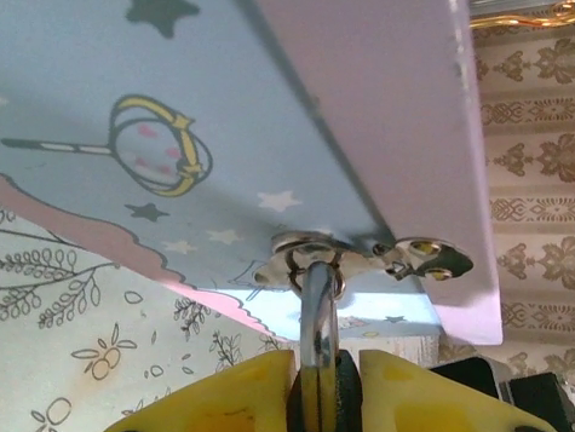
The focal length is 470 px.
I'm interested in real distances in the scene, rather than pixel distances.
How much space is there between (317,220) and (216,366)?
0.107 meters

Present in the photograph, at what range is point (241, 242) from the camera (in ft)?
0.279

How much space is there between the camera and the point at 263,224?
7.5 centimetres

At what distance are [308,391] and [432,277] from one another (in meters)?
0.029

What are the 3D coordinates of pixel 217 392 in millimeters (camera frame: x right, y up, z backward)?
(-11, -28, -76)

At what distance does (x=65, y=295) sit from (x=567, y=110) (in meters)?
0.680

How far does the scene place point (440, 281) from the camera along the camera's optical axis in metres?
0.082

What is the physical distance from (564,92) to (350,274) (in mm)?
672

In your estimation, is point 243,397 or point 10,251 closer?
point 243,397

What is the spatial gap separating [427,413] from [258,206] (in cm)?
4.1

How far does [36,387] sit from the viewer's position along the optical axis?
10.3cm

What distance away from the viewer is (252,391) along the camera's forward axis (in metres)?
0.076

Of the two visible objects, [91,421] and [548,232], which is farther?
[548,232]

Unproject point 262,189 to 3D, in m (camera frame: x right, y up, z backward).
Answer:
(-0.003, 0.004, -0.065)

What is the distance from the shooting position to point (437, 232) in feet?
0.219

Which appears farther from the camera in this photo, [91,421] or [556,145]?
[556,145]

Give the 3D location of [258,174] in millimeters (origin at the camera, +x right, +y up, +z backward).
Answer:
(-4, 5, -61)

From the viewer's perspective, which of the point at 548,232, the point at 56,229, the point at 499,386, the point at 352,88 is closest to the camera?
the point at 352,88

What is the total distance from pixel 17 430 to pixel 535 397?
6.70 inches

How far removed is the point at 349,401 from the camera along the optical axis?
75 mm

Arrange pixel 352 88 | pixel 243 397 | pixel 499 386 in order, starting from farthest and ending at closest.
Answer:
pixel 499 386, pixel 243 397, pixel 352 88

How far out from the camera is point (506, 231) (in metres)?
0.619

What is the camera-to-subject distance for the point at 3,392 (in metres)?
0.096
